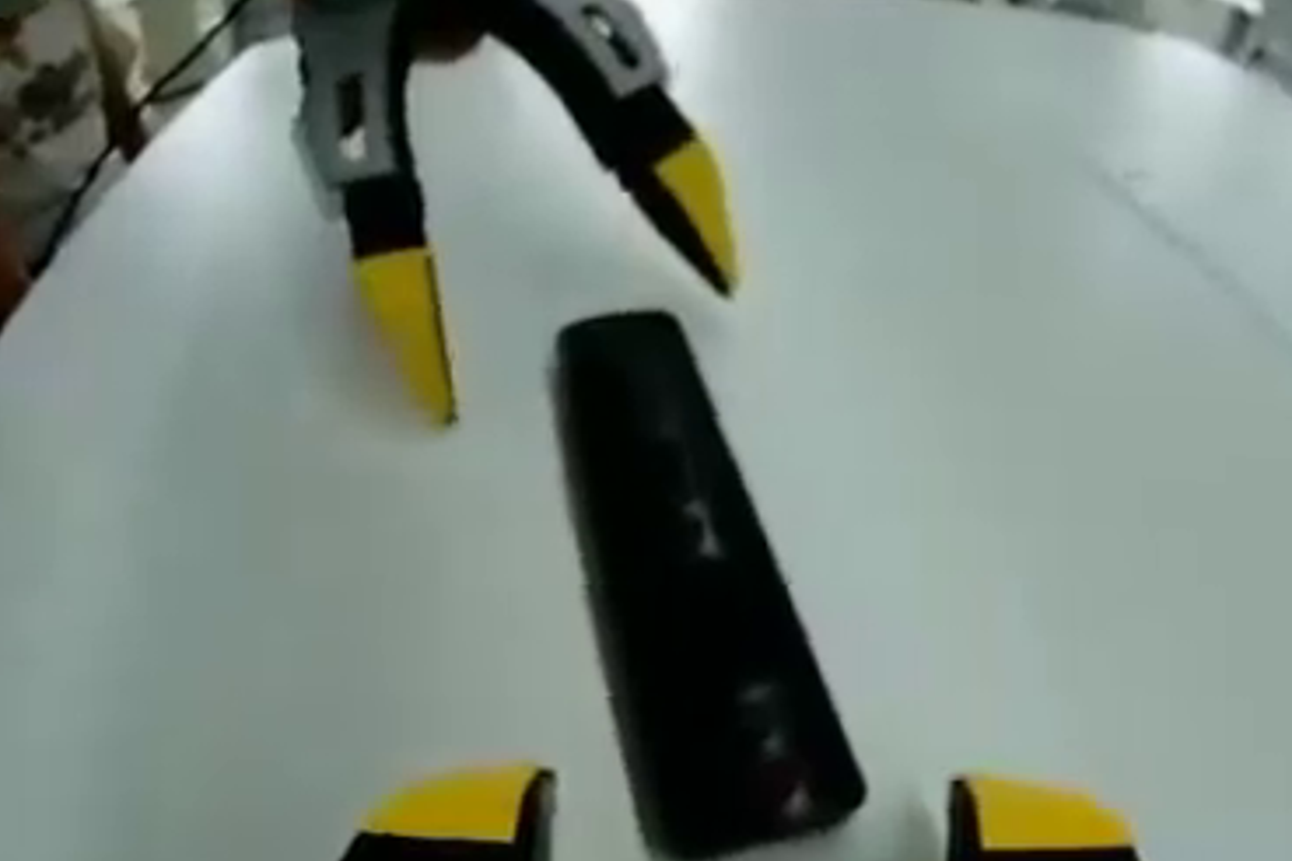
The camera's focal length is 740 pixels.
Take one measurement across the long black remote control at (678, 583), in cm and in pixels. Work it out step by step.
True span ≈ 4.0 cm
Edge pixels: (597, 611), (770, 553)
Apparent span = √((770 − 597)² + (611 − 553)²) = 182 px
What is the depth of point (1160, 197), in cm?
35.2
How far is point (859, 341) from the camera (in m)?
0.236
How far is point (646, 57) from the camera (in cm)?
20.7
